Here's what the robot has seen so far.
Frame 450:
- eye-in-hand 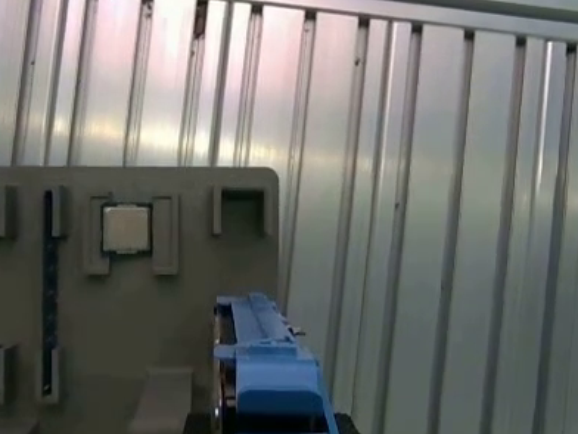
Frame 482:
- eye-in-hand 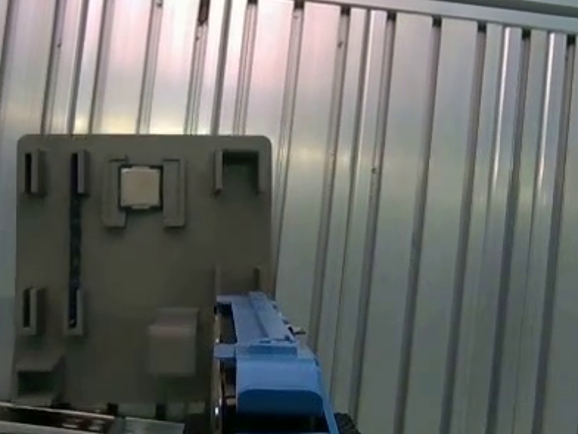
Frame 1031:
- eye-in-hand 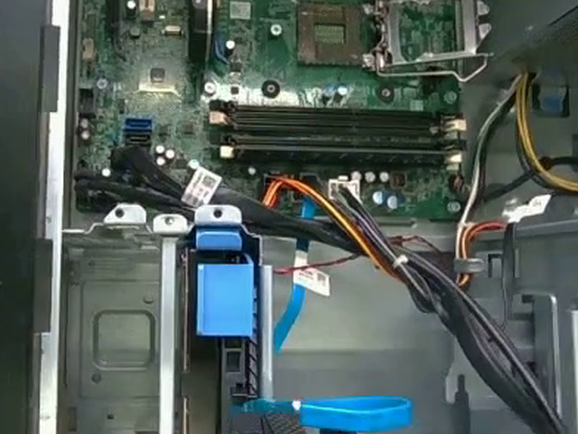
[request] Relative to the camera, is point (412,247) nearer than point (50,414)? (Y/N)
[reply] N
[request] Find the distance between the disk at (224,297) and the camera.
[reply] Around 215 millimetres
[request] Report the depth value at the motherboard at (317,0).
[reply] Around 381 millimetres
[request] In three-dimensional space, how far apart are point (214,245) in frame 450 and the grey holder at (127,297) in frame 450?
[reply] Around 71 millimetres
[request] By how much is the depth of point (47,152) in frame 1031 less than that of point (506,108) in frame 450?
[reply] 255 millimetres
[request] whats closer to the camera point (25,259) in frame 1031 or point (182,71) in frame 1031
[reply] Point (25,259) in frame 1031
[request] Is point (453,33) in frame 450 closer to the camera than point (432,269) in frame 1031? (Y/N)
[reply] N
